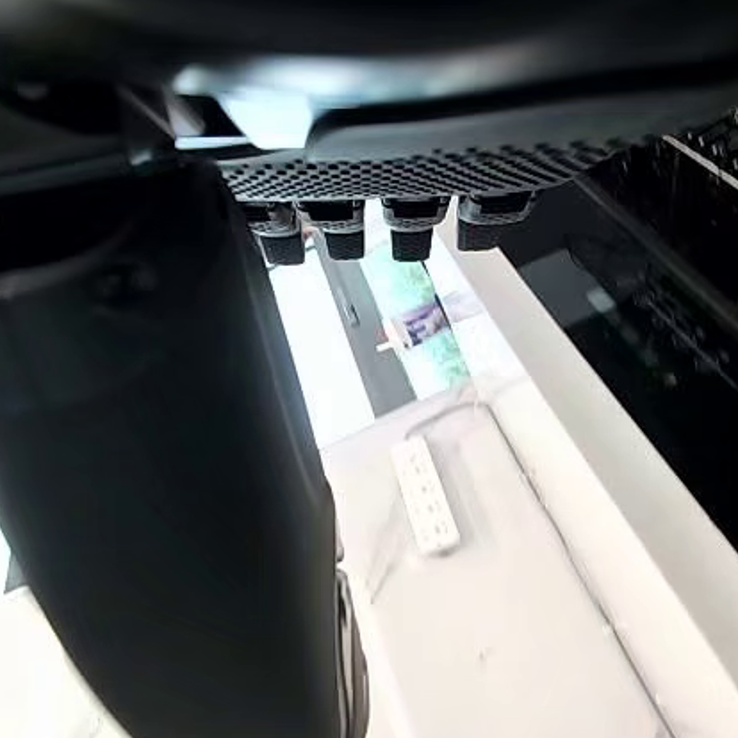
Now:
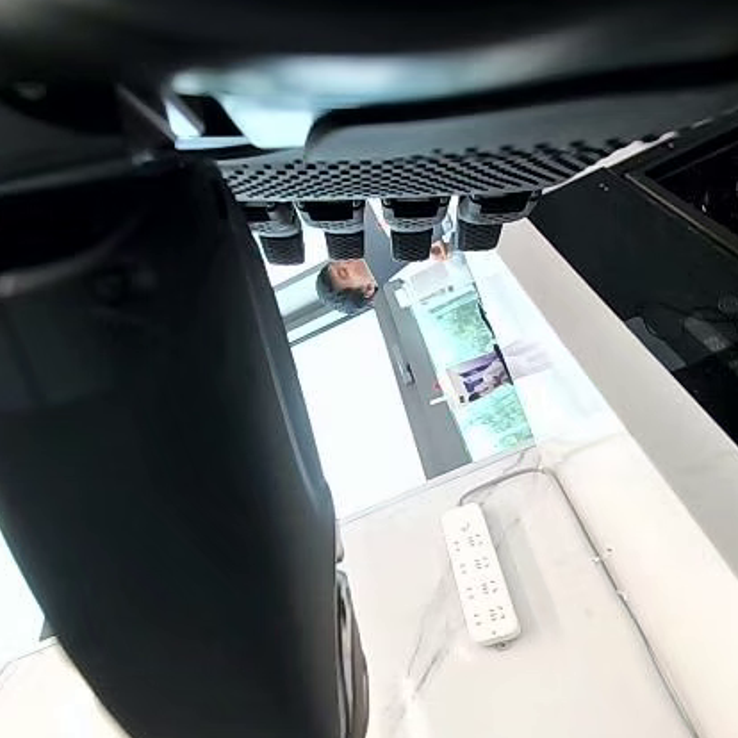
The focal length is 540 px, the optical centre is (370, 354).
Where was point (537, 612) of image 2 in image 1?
[474, 523]
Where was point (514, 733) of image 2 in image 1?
[456, 623]
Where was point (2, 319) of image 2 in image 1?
on the gripper
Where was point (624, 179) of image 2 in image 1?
hidden
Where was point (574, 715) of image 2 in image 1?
[506, 604]
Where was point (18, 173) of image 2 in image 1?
on the gripper
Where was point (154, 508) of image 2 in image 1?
on the gripper
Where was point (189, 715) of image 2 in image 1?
on the gripper
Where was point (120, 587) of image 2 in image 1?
on the gripper
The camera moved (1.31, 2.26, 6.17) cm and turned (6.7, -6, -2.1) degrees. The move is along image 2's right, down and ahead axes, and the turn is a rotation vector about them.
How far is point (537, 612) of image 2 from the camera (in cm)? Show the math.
In image 1: (474, 523)
Lens distortion: small
Without the rotation = (474, 523) rotated by (-6.7, 6, 2.1) degrees = (532, 606)
Parallax in y = 606 - 612 = -6 px, too small to triangulate
Depth ≈ 81.0 cm
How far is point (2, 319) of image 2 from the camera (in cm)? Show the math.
In image 1: it moves with the camera, so can't triangulate
Depth ≈ 4.5 cm
